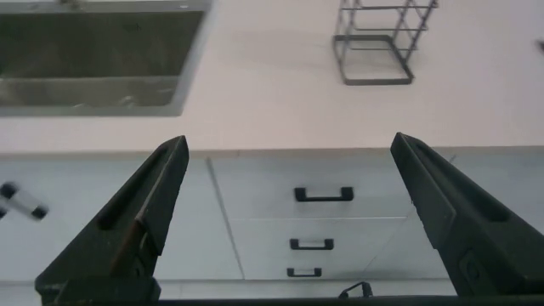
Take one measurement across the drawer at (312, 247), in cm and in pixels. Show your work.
Actual span ~ 37.6 cm
Edges: (238, 249), (382, 247)
Span in pixels = sqrt((382 - 238)**2 + (249 - 247)**2) = 144 px
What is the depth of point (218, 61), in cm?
51.3
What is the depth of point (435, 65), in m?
0.509
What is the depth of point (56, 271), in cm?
6.6
